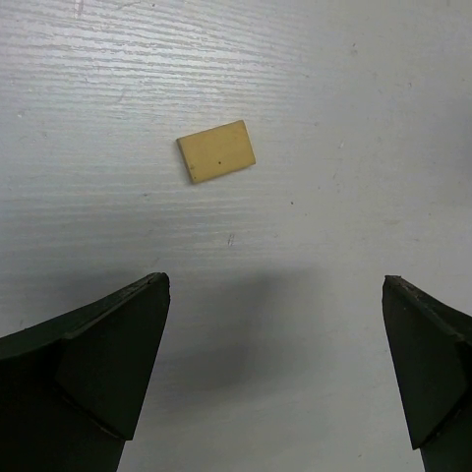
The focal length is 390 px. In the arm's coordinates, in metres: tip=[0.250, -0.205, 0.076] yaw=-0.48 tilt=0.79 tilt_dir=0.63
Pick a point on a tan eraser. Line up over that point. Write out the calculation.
Tan eraser: at (216, 150)
Going straight down, the gripper lands at: (229, 249)
Error right in the picture ~ -0.008 m
Error up in the picture ~ 0.050 m
Picture right, in the arm's axes = (cos(yaw), sin(yaw)) = (cos(-0.48), sin(-0.48)) = (0.887, -0.462)
Picture up, in the arm's axes = (-sin(yaw), cos(yaw)) = (0.462, 0.887)
Move = error right * picture right + error up * picture up = -0.008 * (0.887, -0.462) + 0.050 * (0.462, 0.887) = (0.016, 0.048) m
New position = tip + move = (0.250, -0.205) + (0.016, 0.048) = (0.266, -0.157) m
Distance to move = sqrt(0.016**2 + 0.048**2) = 0.051 m
Lined up to begin with (within 0.02 m)? 0.051 >= 0.02, so no
